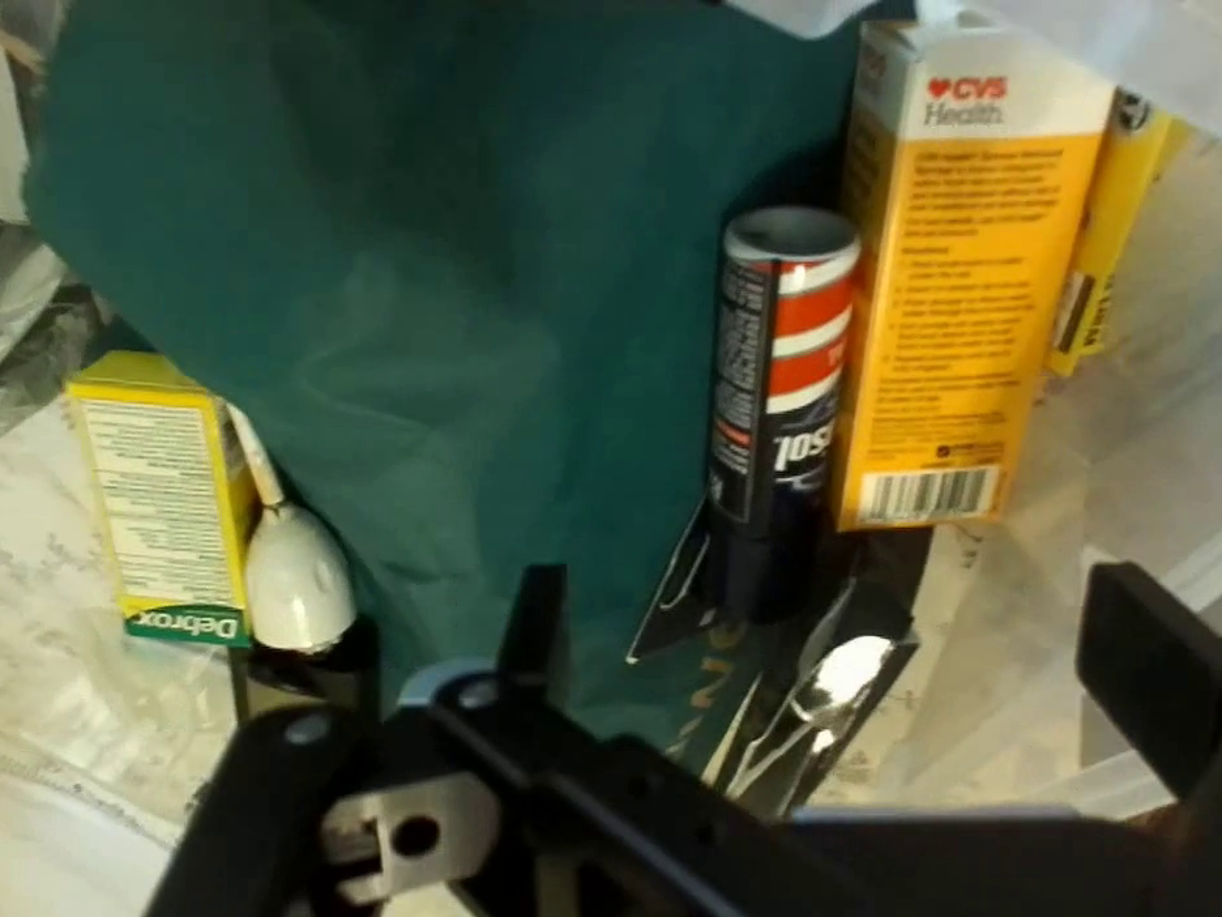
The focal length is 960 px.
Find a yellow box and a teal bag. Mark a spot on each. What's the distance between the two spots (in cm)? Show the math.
Yellow box: at (163, 497), depth ~ 31.6 cm
Teal bag: at (436, 327), depth ~ 20.9 cm
Offset in the image plane ~ 12.0 cm
Depth offset = 31.6 - 20.9 = 10.7 cm
Straight-line distance = sqrt(offset in the image plane**2 + depth offset**2) = sqrt(12.0**2 + 10.7**2) = 16.1 cm
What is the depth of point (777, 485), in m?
0.281
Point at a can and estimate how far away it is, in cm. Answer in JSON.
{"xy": [783, 378], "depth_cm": 25.7}
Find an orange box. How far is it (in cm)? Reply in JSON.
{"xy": [958, 301], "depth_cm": 24.7}
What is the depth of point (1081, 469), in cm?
27.5
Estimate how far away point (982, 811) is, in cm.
9.6
